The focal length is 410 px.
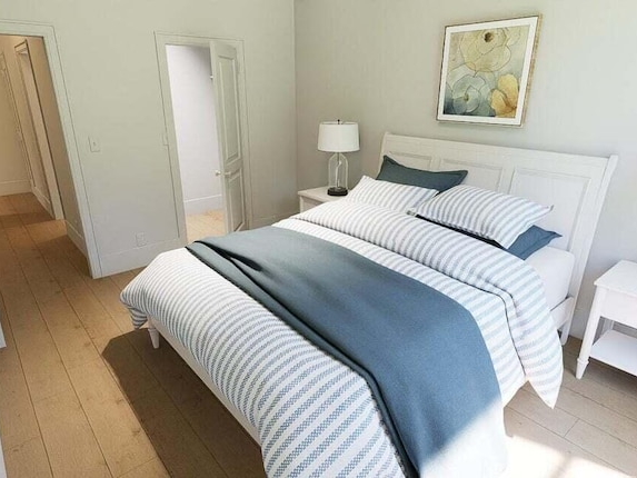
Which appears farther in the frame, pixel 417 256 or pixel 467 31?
pixel 467 31

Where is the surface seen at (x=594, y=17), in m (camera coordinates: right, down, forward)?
(1.47, -1.18, 2.17)

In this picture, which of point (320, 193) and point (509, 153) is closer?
point (509, 153)

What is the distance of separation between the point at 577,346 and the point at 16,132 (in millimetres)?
6984

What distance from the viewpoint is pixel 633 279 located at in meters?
2.05

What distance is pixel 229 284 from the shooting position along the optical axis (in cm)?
192

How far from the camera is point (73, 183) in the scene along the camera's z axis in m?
3.13

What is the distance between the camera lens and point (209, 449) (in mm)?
1805

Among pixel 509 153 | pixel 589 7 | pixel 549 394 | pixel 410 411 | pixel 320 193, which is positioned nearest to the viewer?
pixel 410 411

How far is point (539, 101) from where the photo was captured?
2.46 m

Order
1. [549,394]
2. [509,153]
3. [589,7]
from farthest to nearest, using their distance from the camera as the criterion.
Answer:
[509,153]
[589,7]
[549,394]

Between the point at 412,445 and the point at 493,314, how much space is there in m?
0.72

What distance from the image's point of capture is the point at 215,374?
61.6 inches

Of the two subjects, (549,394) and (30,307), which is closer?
(549,394)

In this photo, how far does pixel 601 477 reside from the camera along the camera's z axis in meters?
1.67

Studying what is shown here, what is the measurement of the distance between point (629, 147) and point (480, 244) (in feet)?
3.31

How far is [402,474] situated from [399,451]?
2.5 inches

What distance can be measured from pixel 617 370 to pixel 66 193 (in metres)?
4.55

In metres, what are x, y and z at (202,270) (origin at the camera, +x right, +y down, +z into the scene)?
(-0.59, 0.16, 2.07)

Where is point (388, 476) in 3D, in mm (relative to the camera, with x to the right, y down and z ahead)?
(212, 719, 1228)

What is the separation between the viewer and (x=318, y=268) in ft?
6.32

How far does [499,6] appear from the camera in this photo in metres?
2.50

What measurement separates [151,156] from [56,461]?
239 centimetres
